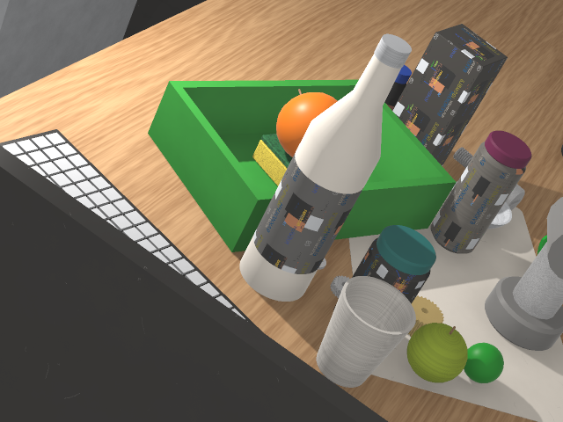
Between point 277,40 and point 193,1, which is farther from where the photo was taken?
point 193,1

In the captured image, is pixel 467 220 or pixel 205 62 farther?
pixel 205 62

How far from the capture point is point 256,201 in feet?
3.956

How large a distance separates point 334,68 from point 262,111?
0.276 meters

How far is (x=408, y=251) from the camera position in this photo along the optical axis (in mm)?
1160

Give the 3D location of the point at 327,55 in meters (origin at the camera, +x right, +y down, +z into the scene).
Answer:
(0.066, -0.222, 1.682)

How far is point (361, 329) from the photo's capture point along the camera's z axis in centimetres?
109.8

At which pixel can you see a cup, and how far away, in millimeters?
(359, 340), 1107 millimeters

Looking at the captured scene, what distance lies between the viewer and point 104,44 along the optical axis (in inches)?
107.70

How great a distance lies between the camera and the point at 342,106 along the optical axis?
43.64 inches

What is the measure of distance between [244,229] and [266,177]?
161 millimetres

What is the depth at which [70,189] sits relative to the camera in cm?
119.3

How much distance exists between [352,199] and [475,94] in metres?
0.357

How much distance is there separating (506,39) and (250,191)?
92.1cm

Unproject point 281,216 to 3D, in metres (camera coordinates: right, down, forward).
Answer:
(0.000, 0.006, 1.165)

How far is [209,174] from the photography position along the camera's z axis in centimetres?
126.5

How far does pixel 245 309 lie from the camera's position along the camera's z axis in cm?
118.4

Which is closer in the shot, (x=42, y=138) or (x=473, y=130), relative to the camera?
(x=42, y=138)

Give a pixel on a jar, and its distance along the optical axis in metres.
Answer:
[480,192], 1.357 metres
